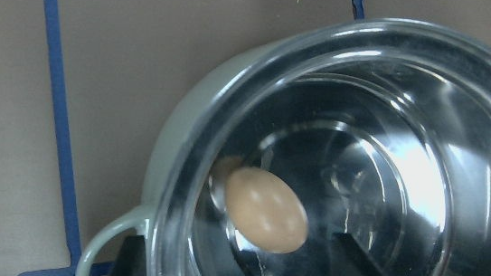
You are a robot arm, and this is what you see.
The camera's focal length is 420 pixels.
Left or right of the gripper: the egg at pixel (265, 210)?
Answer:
right
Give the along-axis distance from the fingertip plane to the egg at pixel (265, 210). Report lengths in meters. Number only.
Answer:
0.097
